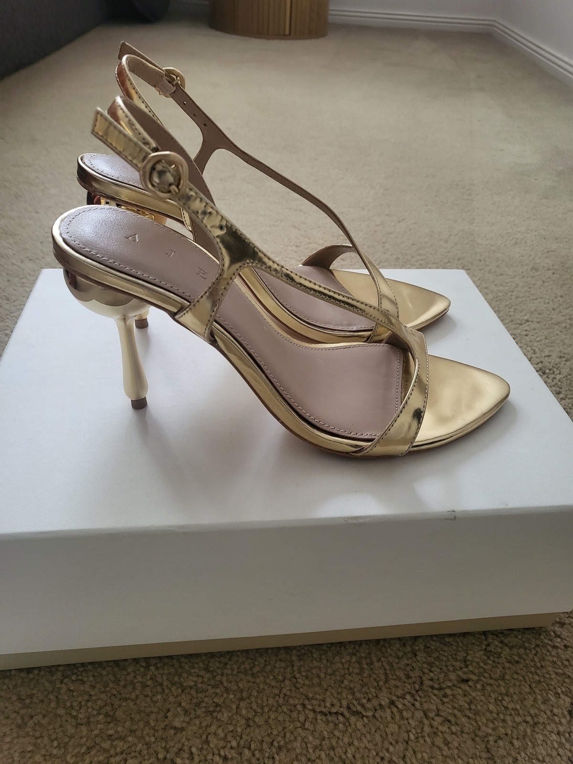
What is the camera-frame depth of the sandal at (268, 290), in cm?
34.2
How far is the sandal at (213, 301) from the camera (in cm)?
26.6
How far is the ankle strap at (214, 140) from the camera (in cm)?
34.0
